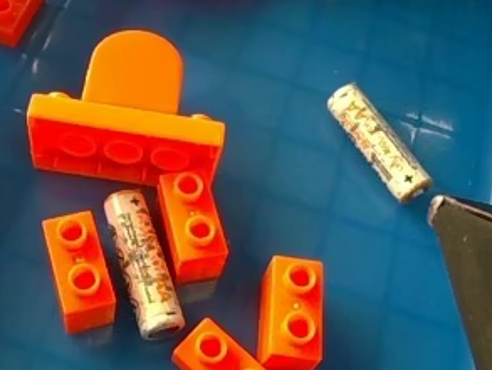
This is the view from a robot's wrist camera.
longest dimension the battery near <143, 264> Answer: 0.045 metres.
For a two-finger grasp, how wide is the battery near <143, 264>? Answer: 0.013 metres.
Range to the battery near <143, 264>? Answer: 0.192 metres.
